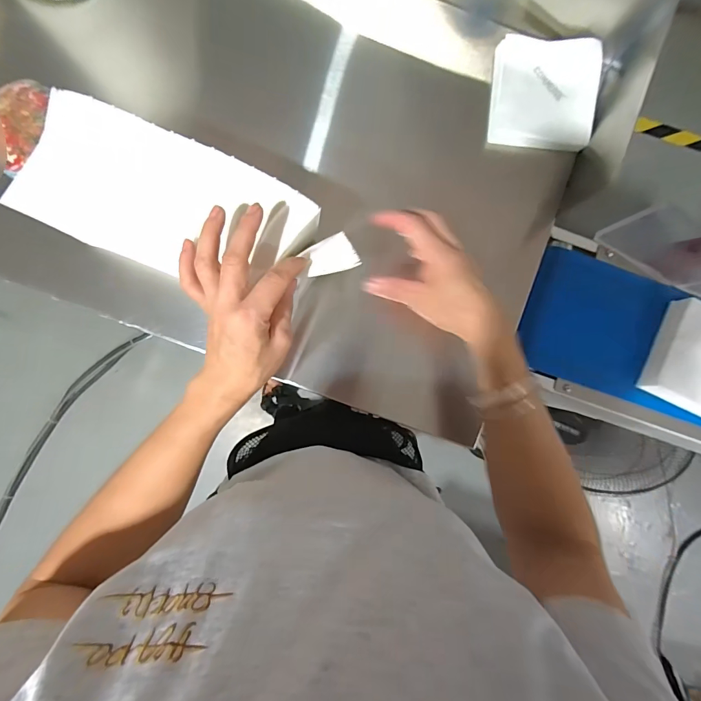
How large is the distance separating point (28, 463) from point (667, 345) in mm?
1746

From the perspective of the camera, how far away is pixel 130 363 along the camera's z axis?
131.4 cm

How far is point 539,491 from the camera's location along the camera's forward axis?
333 millimetres

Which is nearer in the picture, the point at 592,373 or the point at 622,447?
the point at 592,373

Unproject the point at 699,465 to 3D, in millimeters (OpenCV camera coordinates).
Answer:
(1200, 395, 1310)

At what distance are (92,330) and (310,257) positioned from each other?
4.375 feet

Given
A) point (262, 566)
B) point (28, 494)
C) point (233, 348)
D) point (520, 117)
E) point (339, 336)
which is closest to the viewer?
point (262, 566)

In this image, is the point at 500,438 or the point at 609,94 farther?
the point at 609,94

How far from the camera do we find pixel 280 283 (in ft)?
1.008

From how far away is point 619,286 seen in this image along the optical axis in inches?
18.74

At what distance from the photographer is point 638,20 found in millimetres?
425

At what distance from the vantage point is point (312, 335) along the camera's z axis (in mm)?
830

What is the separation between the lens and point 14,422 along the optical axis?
1.340 m

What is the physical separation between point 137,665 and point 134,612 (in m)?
0.024

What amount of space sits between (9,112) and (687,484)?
1.921m

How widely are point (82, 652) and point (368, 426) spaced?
0.558 metres

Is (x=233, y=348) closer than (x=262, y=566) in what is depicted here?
No

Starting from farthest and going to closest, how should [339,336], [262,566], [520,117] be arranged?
[339,336]
[520,117]
[262,566]

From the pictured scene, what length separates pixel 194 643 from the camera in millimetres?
172

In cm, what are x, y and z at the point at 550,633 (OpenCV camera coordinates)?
(10.0, 14.1, 19.0)

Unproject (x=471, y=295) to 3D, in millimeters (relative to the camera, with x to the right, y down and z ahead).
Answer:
(106, -48, 333)

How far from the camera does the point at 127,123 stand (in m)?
0.334

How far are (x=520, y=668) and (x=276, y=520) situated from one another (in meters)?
0.142
